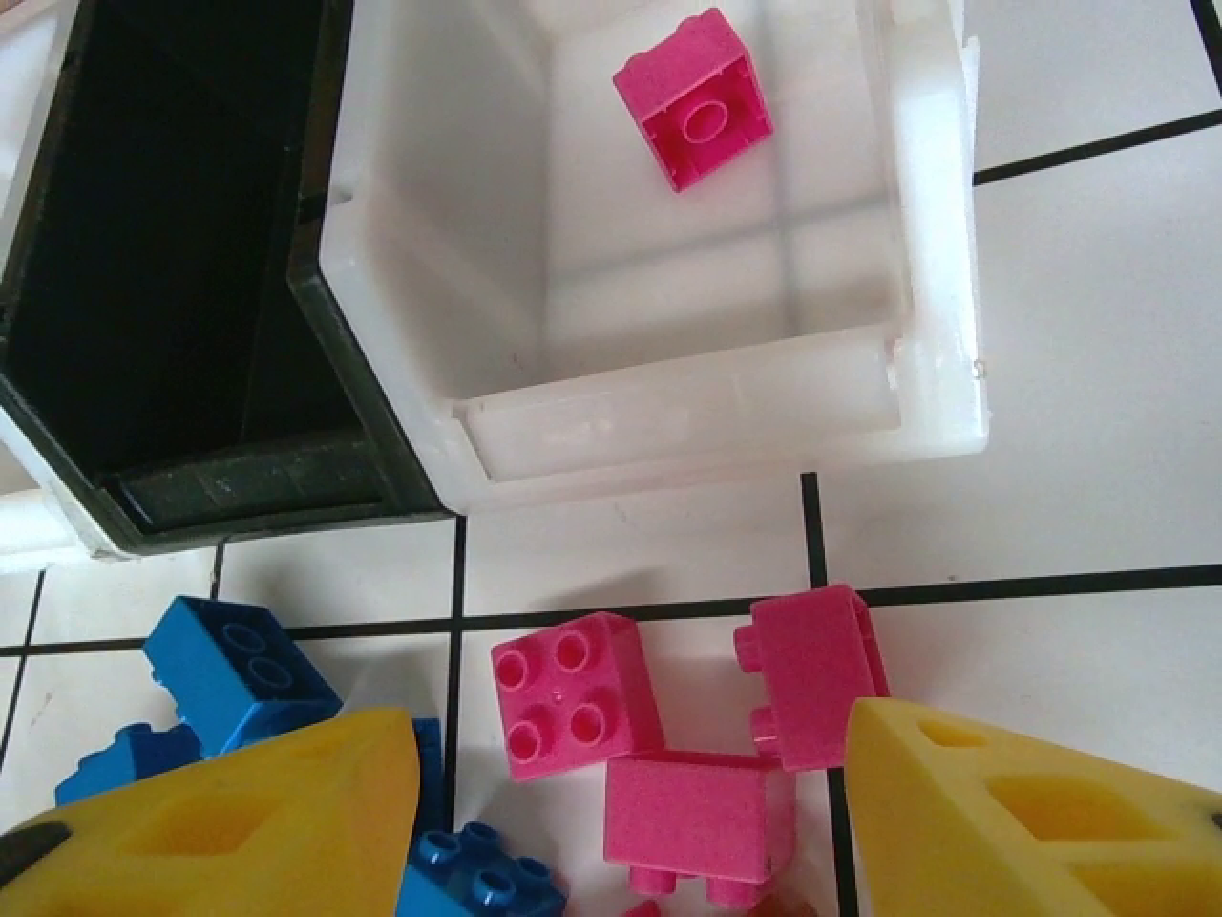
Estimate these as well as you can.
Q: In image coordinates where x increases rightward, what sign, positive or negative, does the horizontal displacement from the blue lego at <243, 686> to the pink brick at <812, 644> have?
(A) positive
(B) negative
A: A
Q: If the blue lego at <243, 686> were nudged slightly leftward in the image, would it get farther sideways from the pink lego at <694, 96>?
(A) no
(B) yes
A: B
